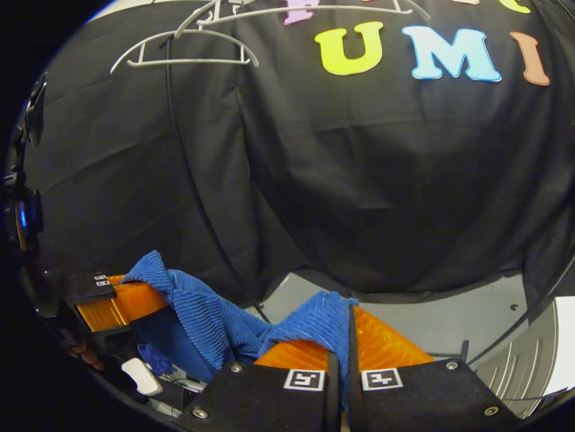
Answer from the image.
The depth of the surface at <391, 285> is 98cm.
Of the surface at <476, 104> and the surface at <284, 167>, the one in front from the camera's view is the surface at <476, 104>.
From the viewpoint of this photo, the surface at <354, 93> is 70cm away.
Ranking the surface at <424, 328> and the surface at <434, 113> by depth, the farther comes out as the surface at <424, 328>.
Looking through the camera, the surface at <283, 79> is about 86cm away.
